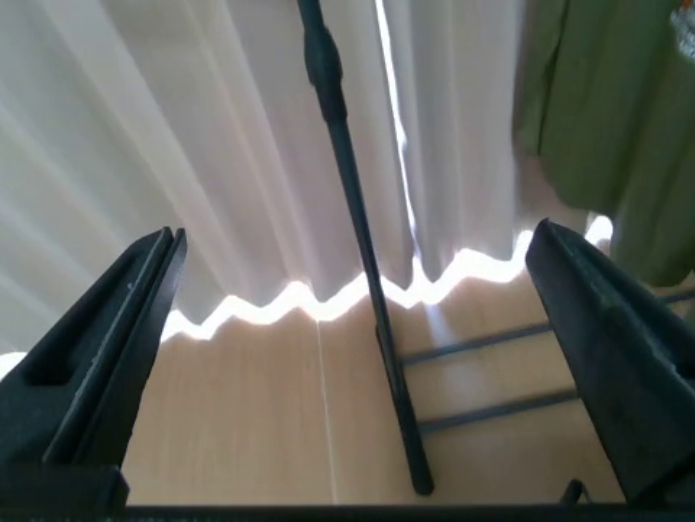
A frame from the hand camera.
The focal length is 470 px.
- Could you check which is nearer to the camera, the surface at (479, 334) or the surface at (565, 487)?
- The surface at (565, 487).
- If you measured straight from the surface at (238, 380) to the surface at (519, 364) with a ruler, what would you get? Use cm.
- Roughly 62 cm.
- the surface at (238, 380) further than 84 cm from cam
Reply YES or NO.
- YES.
